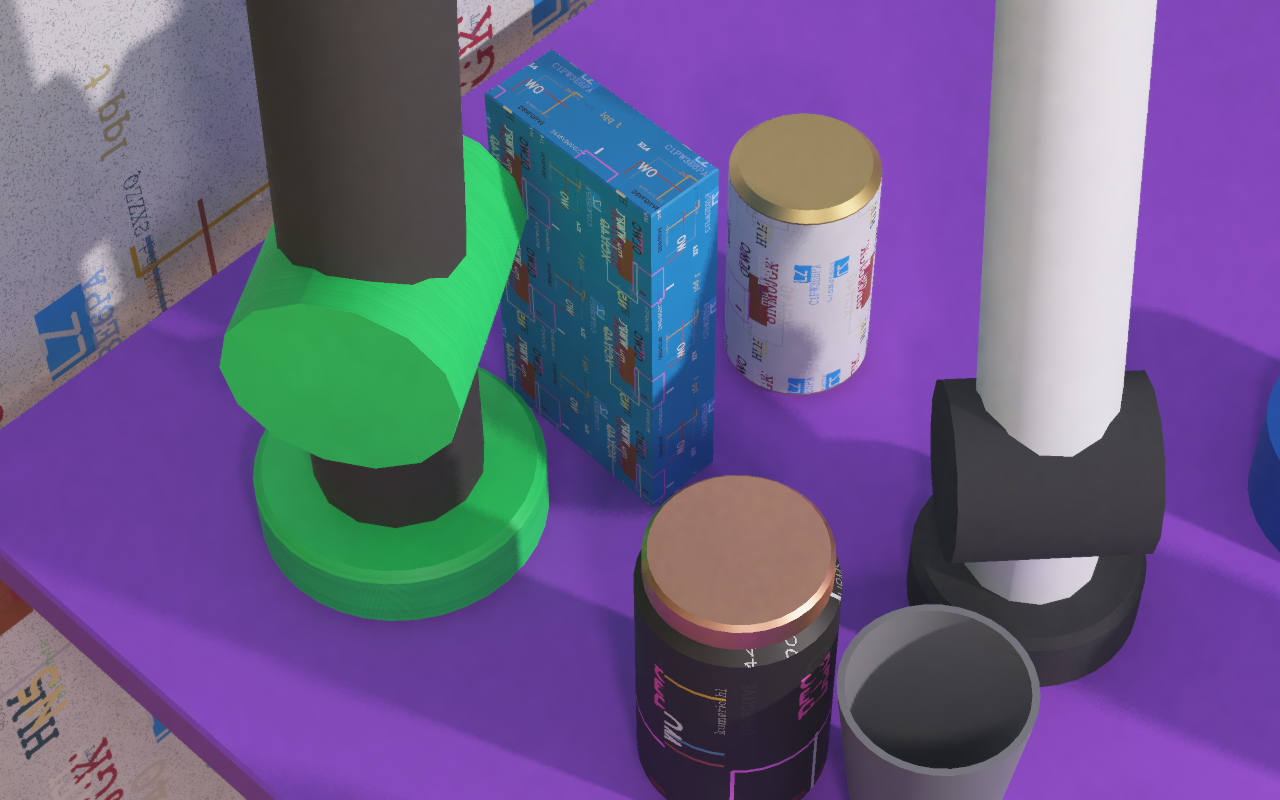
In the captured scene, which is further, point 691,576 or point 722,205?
point 722,205

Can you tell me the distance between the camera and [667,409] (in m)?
1.111

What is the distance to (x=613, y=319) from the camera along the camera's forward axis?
1081 mm

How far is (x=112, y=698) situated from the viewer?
1437 millimetres

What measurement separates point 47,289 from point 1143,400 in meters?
0.507

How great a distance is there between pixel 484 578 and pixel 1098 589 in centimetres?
25.8

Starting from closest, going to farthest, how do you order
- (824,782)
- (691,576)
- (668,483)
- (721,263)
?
1. (691,576)
2. (824,782)
3. (668,483)
4. (721,263)

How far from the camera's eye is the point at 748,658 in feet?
3.151

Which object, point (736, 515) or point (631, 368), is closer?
point (736, 515)

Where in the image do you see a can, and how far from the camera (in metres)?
(800,252), 1.116 metres

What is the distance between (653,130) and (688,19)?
33.0cm

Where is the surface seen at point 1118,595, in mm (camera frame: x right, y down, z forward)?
(198, 81, 1081)

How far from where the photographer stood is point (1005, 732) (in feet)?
3.312

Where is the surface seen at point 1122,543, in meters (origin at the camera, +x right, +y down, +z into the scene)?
(0.191, 0.057, 1.034)

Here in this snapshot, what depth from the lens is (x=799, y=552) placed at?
3.179 feet

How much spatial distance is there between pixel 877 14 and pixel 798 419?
0.274 m

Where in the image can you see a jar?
[735,641]

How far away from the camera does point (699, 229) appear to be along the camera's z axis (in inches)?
41.03

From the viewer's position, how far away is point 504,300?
114.9 centimetres
